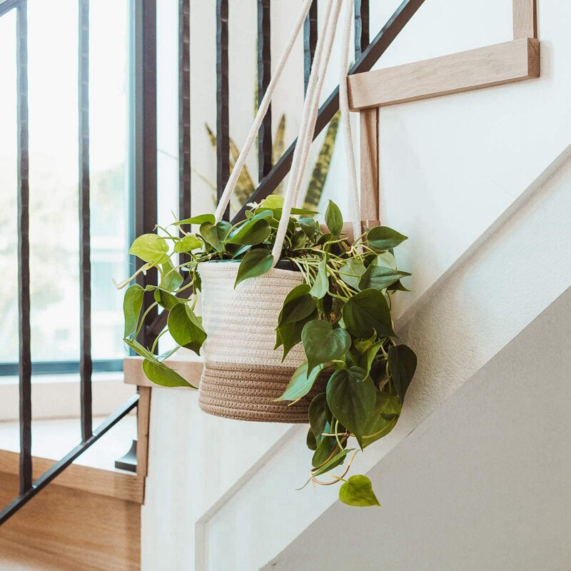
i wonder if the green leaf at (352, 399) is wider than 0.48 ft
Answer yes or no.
No.

